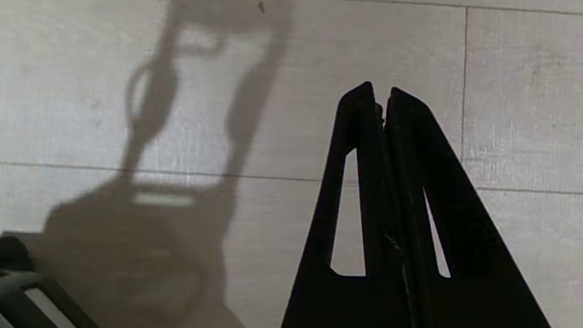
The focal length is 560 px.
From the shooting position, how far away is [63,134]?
0.610m

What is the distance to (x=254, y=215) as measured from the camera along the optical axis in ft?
1.959

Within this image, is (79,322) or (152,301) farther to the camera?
(152,301)

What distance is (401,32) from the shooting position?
590 mm

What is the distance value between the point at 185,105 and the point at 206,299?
20.5cm

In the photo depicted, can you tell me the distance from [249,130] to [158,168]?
0.341 ft

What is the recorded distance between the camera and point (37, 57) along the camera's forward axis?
61.2cm

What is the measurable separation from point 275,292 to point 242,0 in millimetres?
314

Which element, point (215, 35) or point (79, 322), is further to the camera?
point (215, 35)

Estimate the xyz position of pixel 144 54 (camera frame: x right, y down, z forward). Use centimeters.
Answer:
(-15.8, -12.0, 60.6)

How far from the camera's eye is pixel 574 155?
579 millimetres

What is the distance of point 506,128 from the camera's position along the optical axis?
58.3 cm

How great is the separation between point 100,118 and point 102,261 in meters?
0.150

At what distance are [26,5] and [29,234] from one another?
0.806ft

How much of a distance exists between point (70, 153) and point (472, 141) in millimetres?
429

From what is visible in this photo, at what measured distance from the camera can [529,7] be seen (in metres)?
0.582

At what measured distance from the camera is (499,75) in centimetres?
58.4

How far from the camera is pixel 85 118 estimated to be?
0.609 m

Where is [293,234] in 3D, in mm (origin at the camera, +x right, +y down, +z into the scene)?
(3, 73, 594)

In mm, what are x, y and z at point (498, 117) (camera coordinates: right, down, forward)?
(224, -51, 584)
